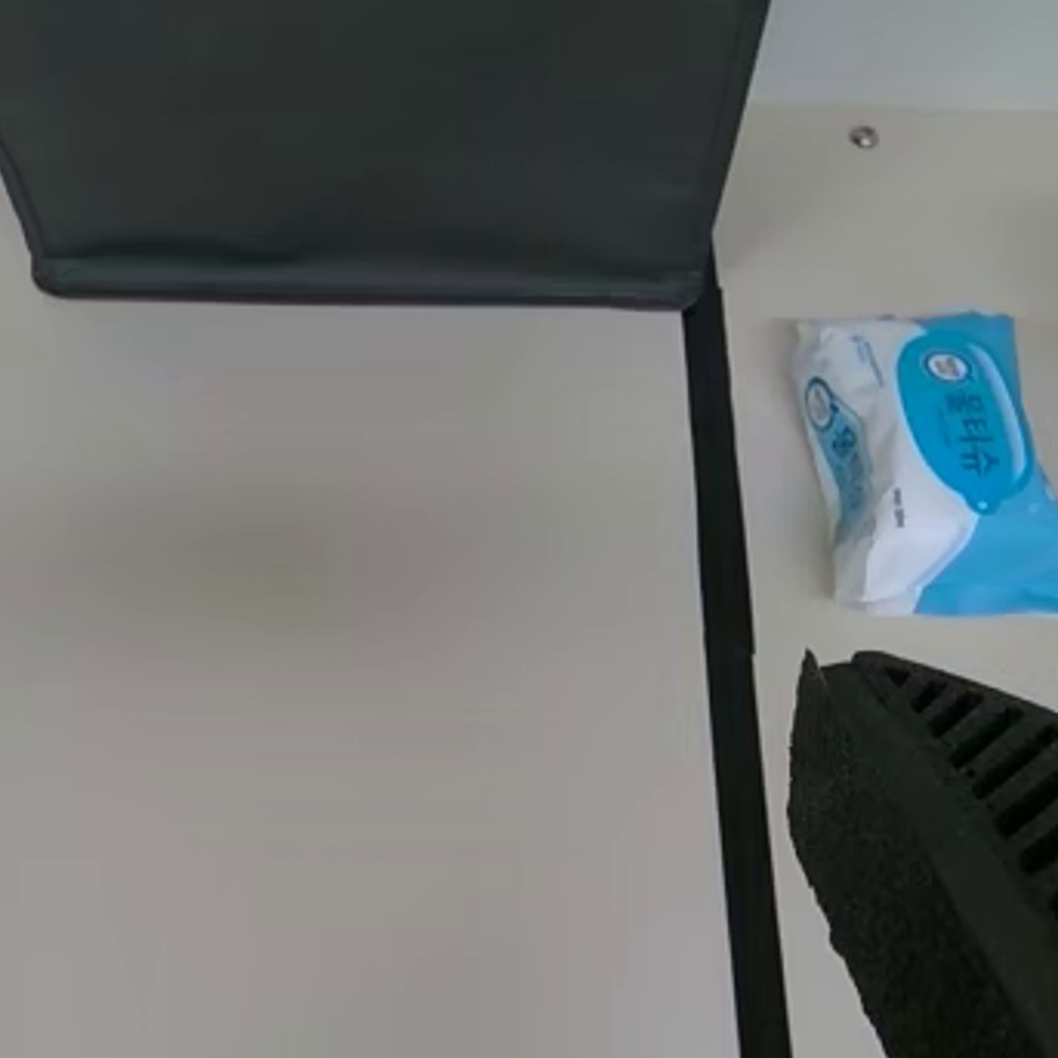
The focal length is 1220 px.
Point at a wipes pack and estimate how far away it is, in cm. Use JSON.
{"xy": [951, 522], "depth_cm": 43.7}
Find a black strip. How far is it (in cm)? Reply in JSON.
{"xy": [714, 427], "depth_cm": 51.6}
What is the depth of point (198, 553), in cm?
48.7
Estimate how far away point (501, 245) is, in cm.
52.0
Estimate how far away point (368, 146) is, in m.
0.47
